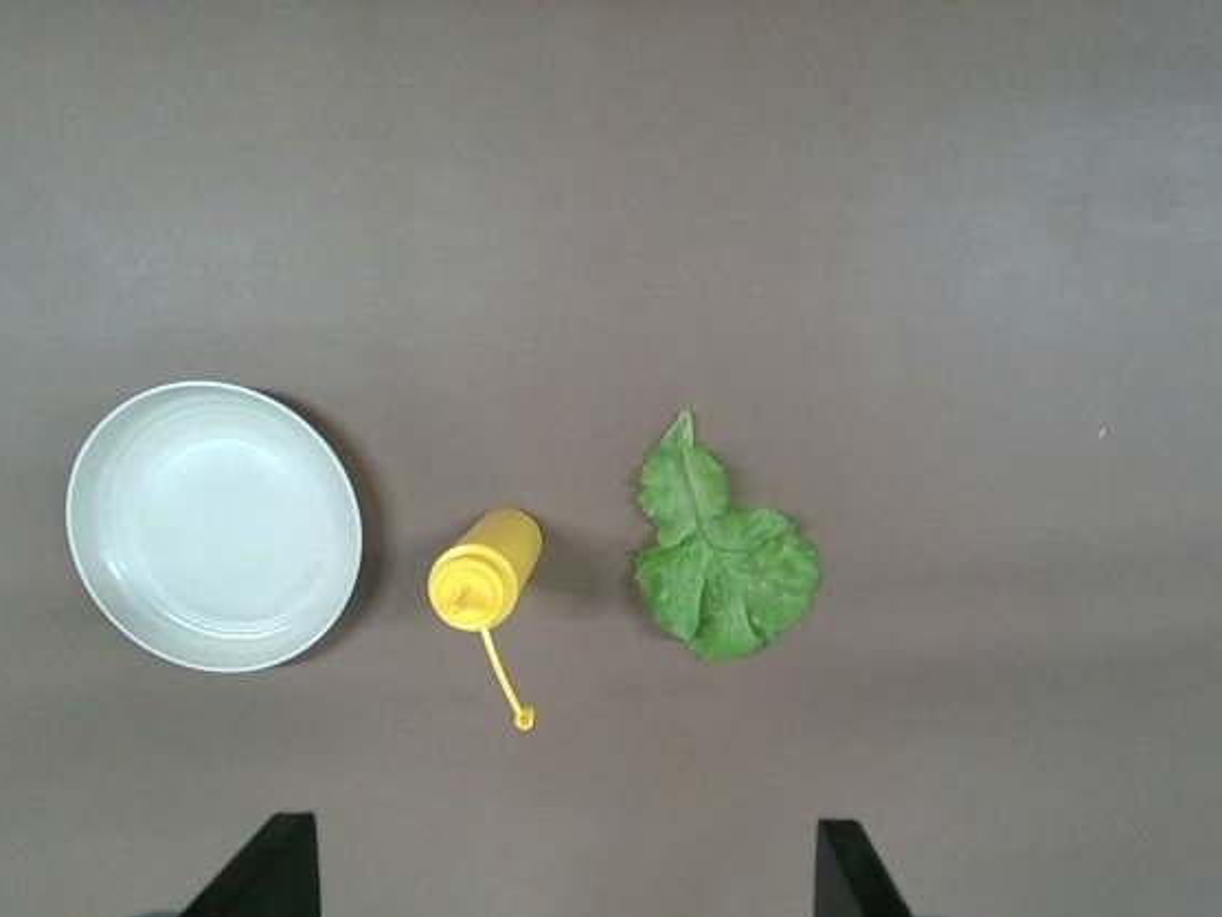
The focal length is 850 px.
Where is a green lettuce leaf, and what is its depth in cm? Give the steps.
Location: (729, 575)
Endpoints: (640, 481), (780, 630)
Size in pixels = √((780 − 640)² + (630 − 481)²) = 204 px
Physical size ≈ 14.2 cm
Distance from the camera = focal length × physical size / size in pixels = 850 × 14.2 / 204 = 59.2 cm
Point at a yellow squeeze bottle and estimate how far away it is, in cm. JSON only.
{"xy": [481, 571], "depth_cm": 43.8}
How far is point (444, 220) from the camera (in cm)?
54.9
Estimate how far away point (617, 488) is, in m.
0.58
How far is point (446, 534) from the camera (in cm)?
58.8
